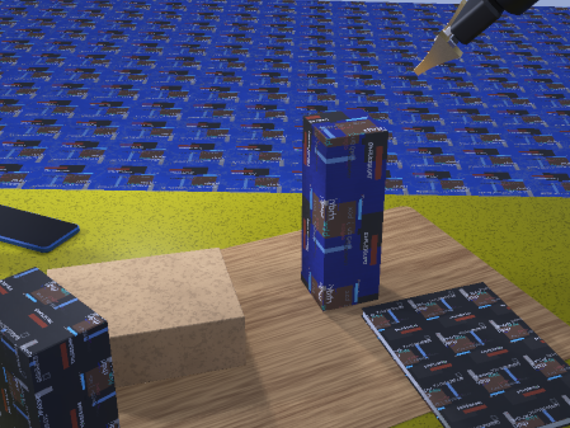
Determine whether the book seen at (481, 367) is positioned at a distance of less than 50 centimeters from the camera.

No.

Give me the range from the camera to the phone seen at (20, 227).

108.6 centimeters.

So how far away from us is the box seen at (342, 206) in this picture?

87.2 centimeters.

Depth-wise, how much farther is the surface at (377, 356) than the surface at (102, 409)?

21.1 centimeters.

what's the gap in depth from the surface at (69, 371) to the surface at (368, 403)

18.3 centimeters.

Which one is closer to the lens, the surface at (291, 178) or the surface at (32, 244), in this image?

The surface at (32, 244).

